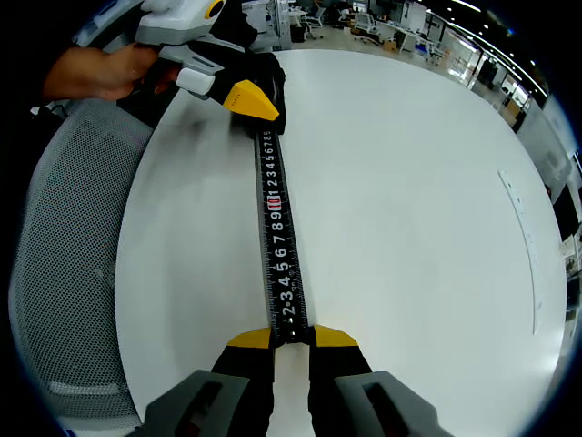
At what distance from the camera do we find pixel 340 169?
165mm

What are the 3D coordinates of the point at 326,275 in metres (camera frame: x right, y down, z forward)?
(0.024, 0.032, 0.136)

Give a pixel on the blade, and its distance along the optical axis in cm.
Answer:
(275, 228), 12.9 cm

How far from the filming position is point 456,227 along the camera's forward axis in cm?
14.1

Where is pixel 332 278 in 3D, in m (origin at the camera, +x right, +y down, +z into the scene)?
(0.029, 0.034, 0.135)

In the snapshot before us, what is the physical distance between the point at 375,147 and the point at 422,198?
7.2 centimetres

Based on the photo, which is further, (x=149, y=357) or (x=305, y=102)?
(x=305, y=102)

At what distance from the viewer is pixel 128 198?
0.566 feet

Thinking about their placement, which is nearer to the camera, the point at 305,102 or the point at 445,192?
the point at 445,192

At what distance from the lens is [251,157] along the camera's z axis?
17.5 centimetres

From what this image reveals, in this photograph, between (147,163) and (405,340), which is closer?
(405,340)

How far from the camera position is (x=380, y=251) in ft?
0.457

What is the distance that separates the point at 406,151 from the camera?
171 mm

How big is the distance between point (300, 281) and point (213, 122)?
21.6 cm

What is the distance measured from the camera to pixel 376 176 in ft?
0.530

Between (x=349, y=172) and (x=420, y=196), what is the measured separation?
74 millimetres

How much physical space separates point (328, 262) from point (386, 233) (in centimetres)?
5.4

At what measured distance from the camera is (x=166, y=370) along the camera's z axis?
0.362 feet
